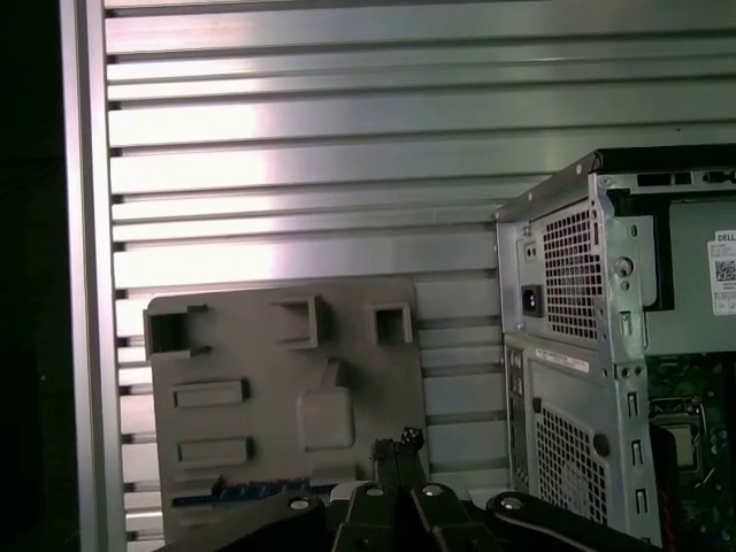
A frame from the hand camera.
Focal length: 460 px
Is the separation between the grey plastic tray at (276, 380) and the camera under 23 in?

Yes

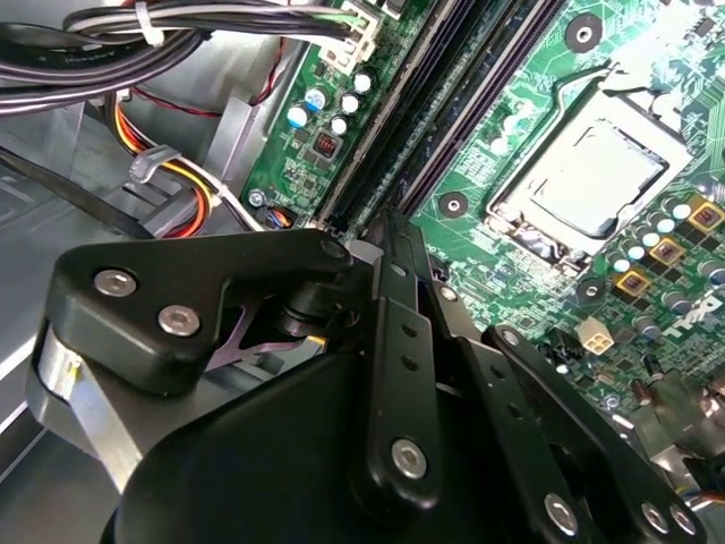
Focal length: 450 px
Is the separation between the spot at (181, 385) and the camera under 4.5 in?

Yes

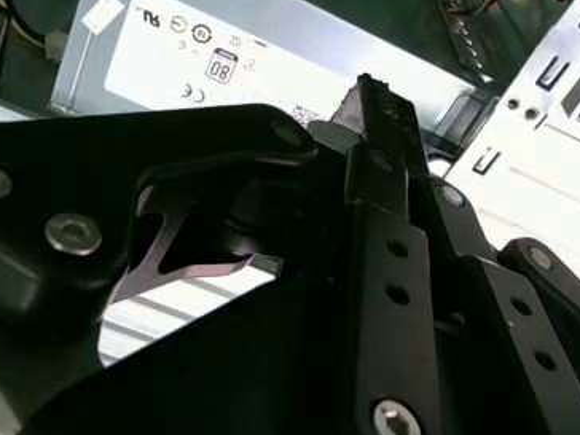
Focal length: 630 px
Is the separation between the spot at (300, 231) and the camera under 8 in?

Yes

